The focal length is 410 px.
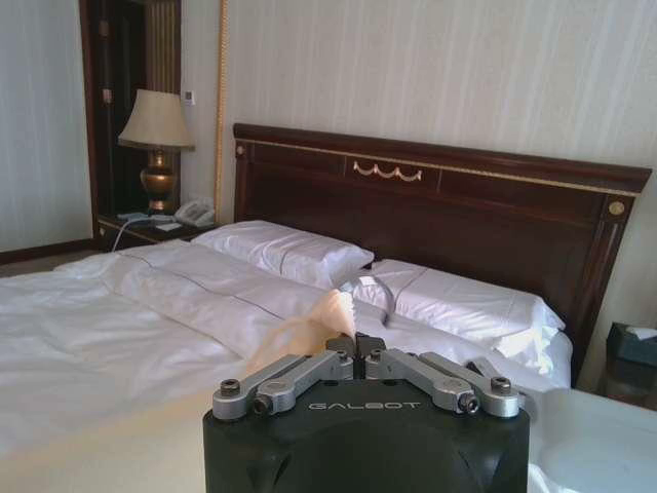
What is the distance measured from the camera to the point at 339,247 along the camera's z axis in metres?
1.949

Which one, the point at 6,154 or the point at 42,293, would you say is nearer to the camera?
the point at 42,293

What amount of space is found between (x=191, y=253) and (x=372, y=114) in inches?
41.42

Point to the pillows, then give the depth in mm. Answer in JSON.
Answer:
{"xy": [288, 252], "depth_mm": 1841}

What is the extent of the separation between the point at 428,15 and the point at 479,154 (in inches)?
25.22

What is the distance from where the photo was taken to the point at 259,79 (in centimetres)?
225.6

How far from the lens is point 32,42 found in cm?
287.9

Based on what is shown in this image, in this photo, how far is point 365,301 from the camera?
1.490 m

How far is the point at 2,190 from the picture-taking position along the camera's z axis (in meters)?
2.933

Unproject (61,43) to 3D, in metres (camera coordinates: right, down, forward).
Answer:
(-2.036, -1.573, 3.020)

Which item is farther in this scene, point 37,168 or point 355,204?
point 37,168

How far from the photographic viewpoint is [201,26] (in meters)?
2.420

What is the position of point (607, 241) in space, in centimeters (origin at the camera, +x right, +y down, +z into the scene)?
(100.3, -3.7, 145.8)

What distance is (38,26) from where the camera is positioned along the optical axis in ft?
9.464

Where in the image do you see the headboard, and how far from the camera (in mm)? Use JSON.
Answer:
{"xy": [462, 205], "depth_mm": 1727}

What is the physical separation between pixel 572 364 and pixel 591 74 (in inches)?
43.02

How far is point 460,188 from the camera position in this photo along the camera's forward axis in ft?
5.626

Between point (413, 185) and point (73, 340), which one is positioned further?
point (413, 185)

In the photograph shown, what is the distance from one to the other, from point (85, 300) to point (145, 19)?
2191 millimetres
